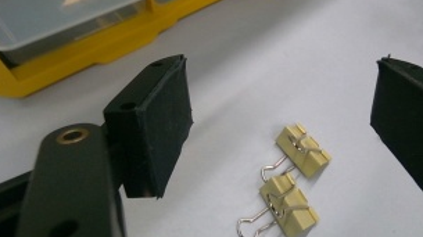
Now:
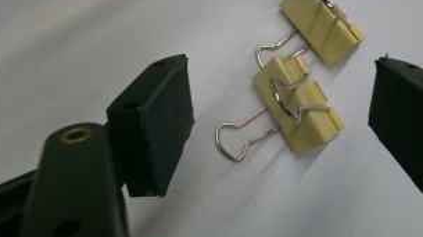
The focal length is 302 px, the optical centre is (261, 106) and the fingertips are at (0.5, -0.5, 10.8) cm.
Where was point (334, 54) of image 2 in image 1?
[311, 170]
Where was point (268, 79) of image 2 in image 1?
[267, 193]
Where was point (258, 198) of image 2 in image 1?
out of view
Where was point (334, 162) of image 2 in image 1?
out of view
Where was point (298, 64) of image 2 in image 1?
[288, 178]
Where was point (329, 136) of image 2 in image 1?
[308, 226]
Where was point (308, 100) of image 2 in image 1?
[293, 202]
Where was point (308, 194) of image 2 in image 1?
out of view
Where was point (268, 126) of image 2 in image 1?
[270, 220]
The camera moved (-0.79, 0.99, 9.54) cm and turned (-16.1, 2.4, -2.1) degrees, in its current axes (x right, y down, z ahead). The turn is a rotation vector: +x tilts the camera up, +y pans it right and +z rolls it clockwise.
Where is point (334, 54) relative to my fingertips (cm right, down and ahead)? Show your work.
Match in image 1: (311, 170)
Lens distortion: small
With the camera's turn undone = (311, 170) rotated by (16.1, -2.4, 2.1) degrees = (296, 86)
Shift in x = 296 - 334 = -38 px
Pixels from centre = 296 - 261 = 35 px
Depth = (focal length * move right - pixels from centre * move ahead) / shift = (302 * (-0.79) - 35 * 9.54) / (-38) = (-238.58 - 333.9) / (-38) = -572.48 / (-38) = 15.1 cm
Right of the camera = (x - centre x) * depth / focal length = (334 - 261) * 15.1 / 302 = 3.6 cm
Down from the camera = (y - centre y) * depth / focal length = (54 - 106) * 15.1 / 302 = -2.6 cm
Offset = (right, down, depth) - fingertips = (3.6, -2.6, 15.1) - (0.5, -0.5, 10.8) = (3.1, -2.1, 4.3) cm
Would closing now pinch that exact spot? no
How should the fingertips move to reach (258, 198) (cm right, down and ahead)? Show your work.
Match in image 1: out of view, so can't triangulate
Estimated depth ~ 12.9 cm
Right of the camera = (x - centre x) * depth / focal length = (258 - 261) * 12.9 / 302 = -0.1 cm
Down from the camera = (y - centre y) * depth / focal length = (198 - 106) * 12.9 / 302 = 3.9 cm
Offset = (right, down, depth) - fingertips = (-0.1, 3.9, 12.9) - (0.5, -0.5, 10.8) = (-0.6, 4.4, 2.1) cm
Would closing now pinch that exact spot? no
